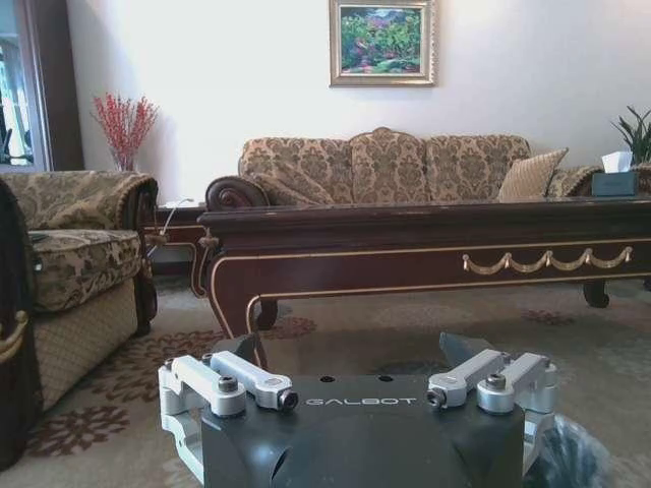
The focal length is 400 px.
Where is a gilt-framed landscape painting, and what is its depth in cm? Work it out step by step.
Position in the image: (383, 43)
Endpoints: (330, 43), (436, 43)
Size in the image = 436 − 330 = 106 px
Actual size ≈ 80.7 cm
Depth = focal length × actual size / size in the image = 400 × 80.7 / 106 = 304.5 cm
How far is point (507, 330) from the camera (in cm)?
156.7
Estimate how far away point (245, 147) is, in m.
2.730
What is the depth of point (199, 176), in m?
2.980
